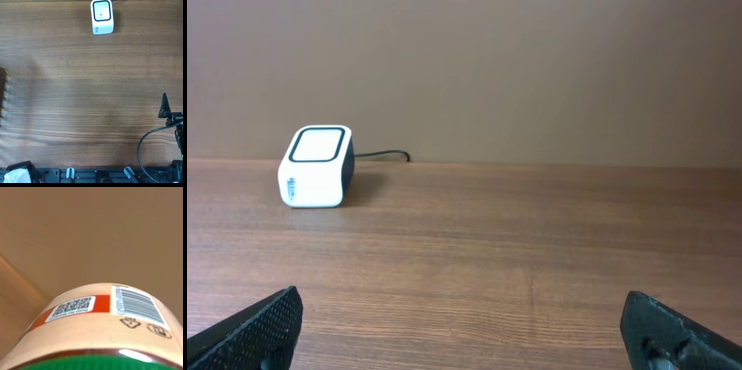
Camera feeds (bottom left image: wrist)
<question>How far is it from the surface at (107, 239) over to the surface at (107, 232) (centimetres)?</question>
<answer>approximately 1.7 cm</answer>
<question>what depth is the surface at (32, 256) at
(Unit: centimetres)</question>
<answer>approximately 63.8 cm</answer>
<question>With the surface at (181, 218) as zero, what's the depth of the surface at (80, 248) (centimetres)?</question>
<answer>approximately 10.9 cm</answer>
<question>At what distance from the camera does the surface at (69, 265) appear (centimetres)?</question>
<answer>approximately 62.7 cm</answer>
<question>Give the depth of the surface at (50, 212) relative to the camera. (Unit: centimetres)</question>
<answer>approximately 54.2 cm</answer>
<question>Checking: how far is the surface at (107, 232) from my camera right now (centimetres)?</question>
<answer>approximately 53.7 cm</answer>
<question>From this vantage point, how far off is the surface at (107, 239) (centimetres)?</question>
<answer>approximately 54.8 cm</answer>
